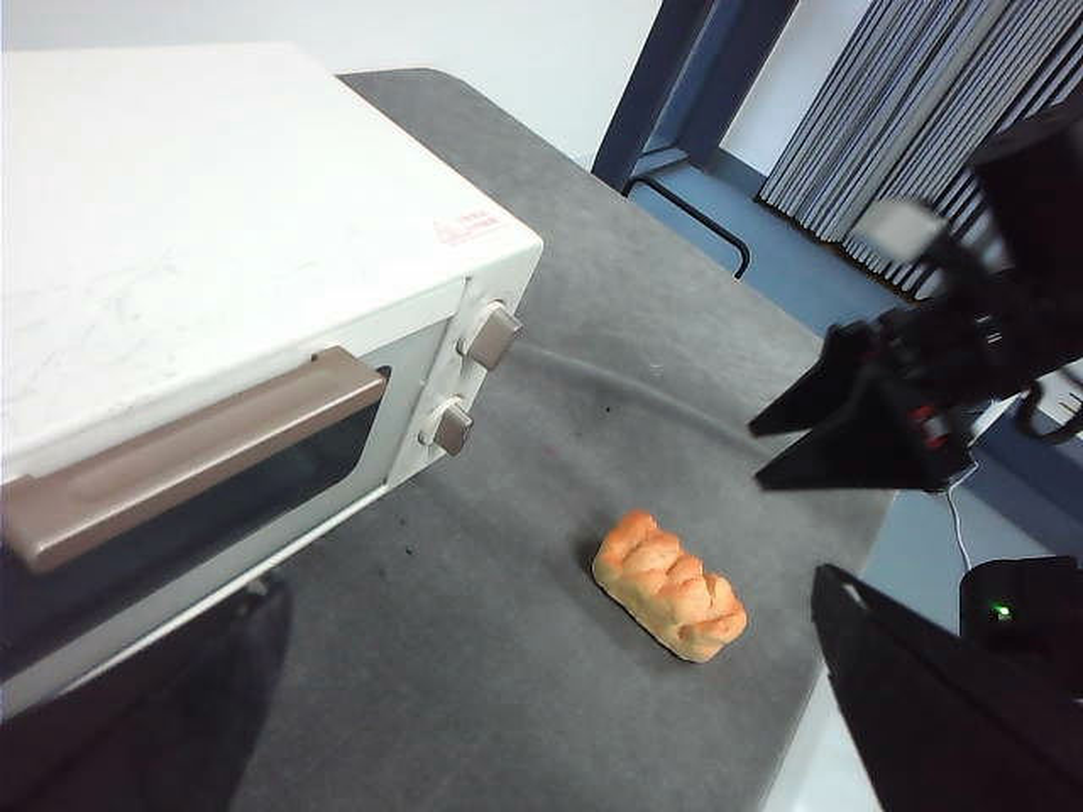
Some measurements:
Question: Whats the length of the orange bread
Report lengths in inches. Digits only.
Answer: 4.0

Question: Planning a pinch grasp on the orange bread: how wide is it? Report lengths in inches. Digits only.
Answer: 2.3

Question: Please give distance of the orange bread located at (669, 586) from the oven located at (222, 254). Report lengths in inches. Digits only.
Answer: 13.0

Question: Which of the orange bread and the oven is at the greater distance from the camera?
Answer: orange bread

